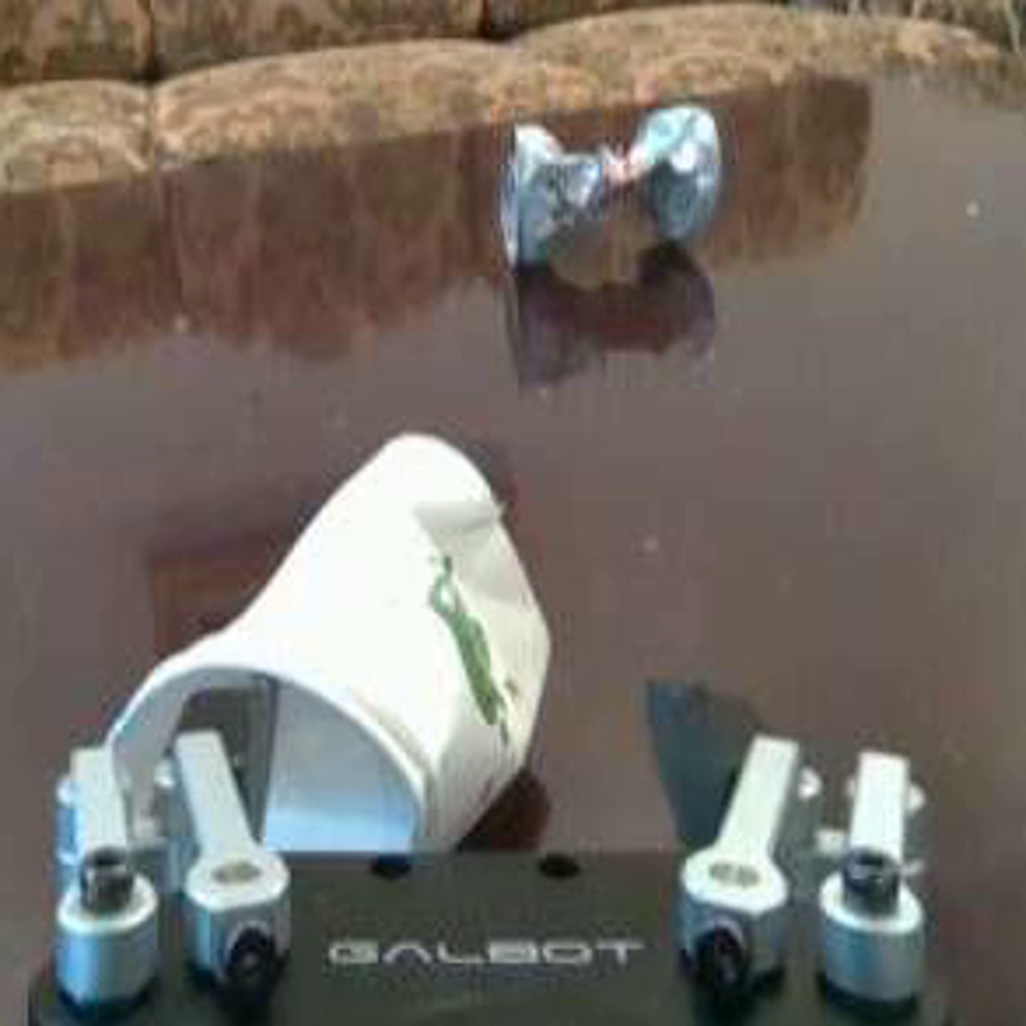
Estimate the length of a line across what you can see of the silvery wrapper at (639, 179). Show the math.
Real span ≈ 11.1 cm
Endpoints: (501, 199), (719, 169)
Span in the image = sqrt((719 - 501)^2 + (199 - 169)^2) = 220 px
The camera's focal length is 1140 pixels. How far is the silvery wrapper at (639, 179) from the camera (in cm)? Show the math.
Depth = focal length * real span / span in the image = 1140 * 11.1 / 220 = 57.5 cm
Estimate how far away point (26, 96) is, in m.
1.506
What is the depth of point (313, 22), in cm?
175.2
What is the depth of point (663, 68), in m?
1.397
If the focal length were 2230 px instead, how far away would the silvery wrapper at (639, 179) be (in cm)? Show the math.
Depth = focal length * real span / span in the image = 2230 * 11.1 / 220 = 112.5 cm
